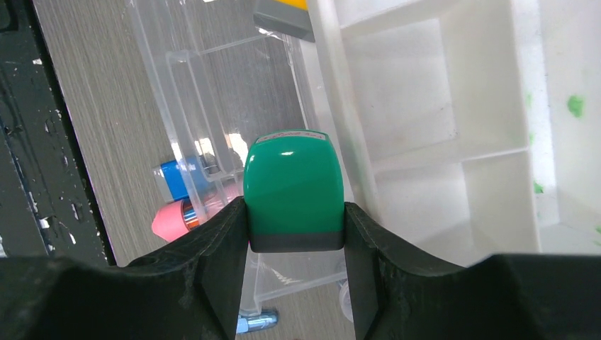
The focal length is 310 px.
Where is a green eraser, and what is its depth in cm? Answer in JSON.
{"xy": [293, 173], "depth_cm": 12.8}
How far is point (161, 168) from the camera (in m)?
0.33
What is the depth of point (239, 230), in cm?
11.6
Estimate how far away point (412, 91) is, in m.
0.15
